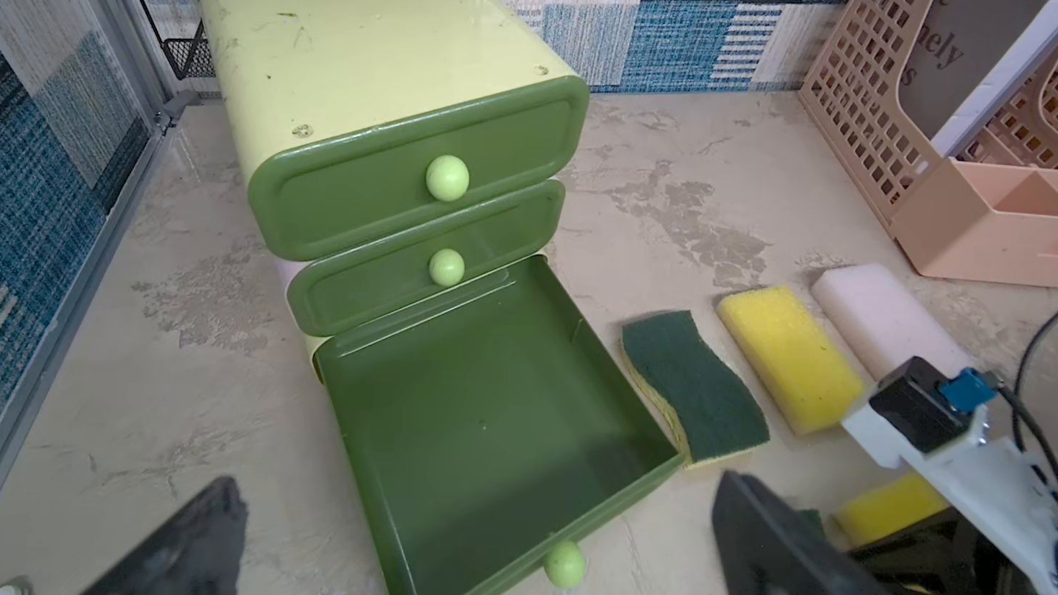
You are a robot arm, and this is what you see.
Which of the pale round knob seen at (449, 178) or the yellow sponge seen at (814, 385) would a wiper moving upward from the image's bottom border reach sooner? the yellow sponge
If x increases rightward in the image, is the image x of the yellow sponge minus the image x of the pale round knob positive or negative? positive
Say someone nudges the yellow sponge straight away from the middle of the picture. Would it slide right or left? right
